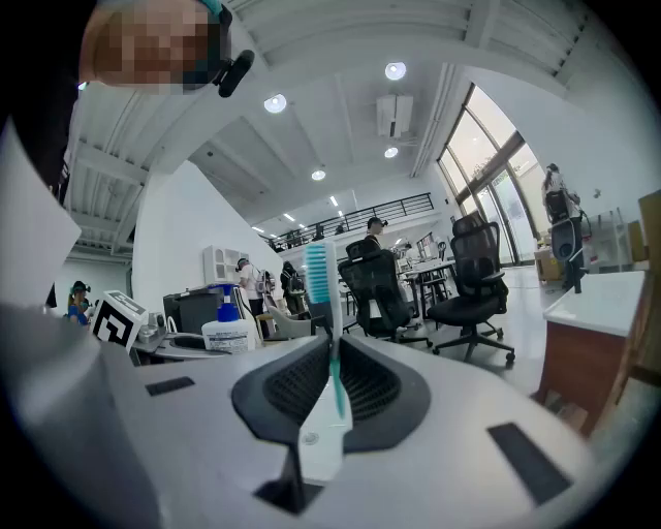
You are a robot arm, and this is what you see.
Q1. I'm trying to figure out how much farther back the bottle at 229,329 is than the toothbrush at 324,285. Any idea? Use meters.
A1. 0.09

